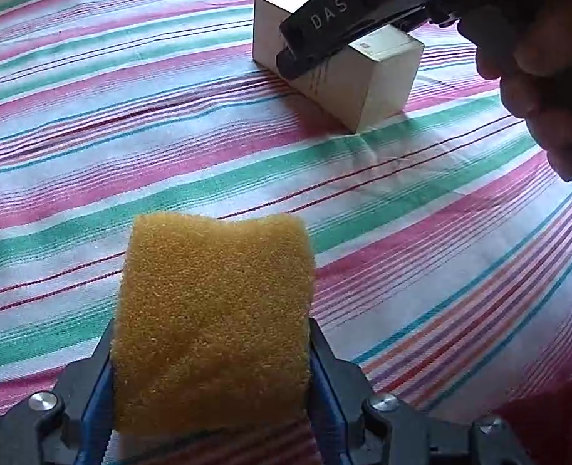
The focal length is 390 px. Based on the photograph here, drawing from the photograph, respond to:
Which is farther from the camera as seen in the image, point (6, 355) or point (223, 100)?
point (223, 100)

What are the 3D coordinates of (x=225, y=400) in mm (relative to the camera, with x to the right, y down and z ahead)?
(-14, 42, 88)

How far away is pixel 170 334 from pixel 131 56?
210 mm

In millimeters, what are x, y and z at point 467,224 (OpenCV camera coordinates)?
(93, -4, 182)

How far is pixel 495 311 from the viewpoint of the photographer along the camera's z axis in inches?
6.13

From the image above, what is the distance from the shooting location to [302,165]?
0.609 feet

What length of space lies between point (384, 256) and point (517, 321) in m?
0.07

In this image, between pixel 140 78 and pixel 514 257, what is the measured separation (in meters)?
0.23

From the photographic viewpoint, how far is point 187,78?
8.46 inches

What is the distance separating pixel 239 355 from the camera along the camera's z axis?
0.09 m

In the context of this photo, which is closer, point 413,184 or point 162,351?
point 162,351

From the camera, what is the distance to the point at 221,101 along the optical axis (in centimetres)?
20.6

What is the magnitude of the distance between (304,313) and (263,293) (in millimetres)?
12

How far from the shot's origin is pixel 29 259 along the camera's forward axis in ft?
0.44

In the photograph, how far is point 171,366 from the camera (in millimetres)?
87

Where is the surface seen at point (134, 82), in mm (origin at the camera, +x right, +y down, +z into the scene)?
(-88, -91, 207)

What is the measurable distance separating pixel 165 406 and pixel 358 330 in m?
0.08

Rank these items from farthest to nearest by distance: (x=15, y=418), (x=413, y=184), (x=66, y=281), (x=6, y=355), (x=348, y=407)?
1. (x=413, y=184)
2. (x=66, y=281)
3. (x=6, y=355)
4. (x=348, y=407)
5. (x=15, y=418)

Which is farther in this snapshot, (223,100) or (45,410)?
(223,100)

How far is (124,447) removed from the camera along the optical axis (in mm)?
104

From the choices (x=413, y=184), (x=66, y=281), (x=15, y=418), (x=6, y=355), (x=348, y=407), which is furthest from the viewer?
(x=413, y=184)

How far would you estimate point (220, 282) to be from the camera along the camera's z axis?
9.7 cm

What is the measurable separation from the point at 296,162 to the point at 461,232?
0.294 ft
